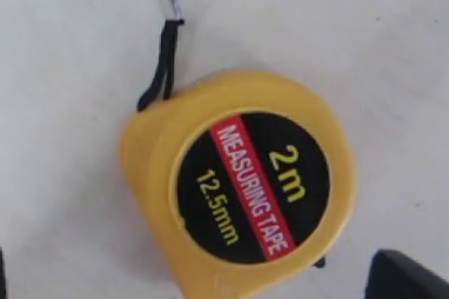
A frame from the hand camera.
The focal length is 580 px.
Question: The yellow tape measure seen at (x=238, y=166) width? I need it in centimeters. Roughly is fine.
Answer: approximately 6 cm

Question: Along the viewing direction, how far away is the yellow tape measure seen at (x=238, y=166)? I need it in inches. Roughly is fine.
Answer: approximately 6 in

